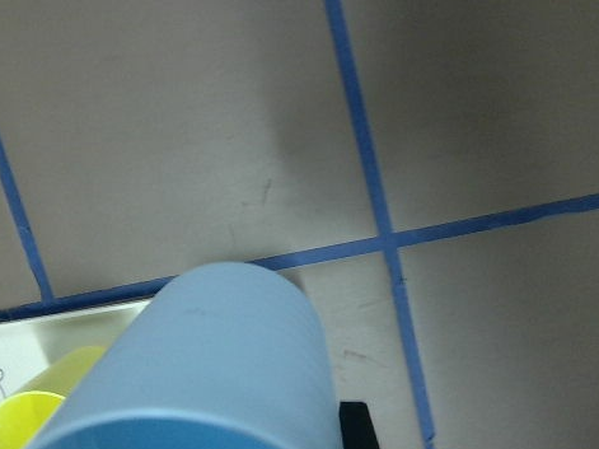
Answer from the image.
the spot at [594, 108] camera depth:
36.4 cm.
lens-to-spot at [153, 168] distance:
38.6 cm.
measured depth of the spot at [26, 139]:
38.6 cm.
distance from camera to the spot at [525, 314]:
39.7 cm.
